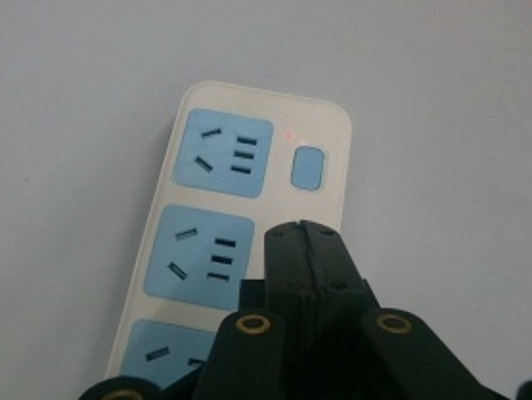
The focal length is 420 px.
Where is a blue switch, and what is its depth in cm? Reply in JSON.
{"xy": [309, 167], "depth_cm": 16.2}
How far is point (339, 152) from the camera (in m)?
0.165
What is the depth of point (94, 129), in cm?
19.4
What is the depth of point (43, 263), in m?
0.175
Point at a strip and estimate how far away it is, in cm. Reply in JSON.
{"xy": [213, 192], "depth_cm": 15.6}
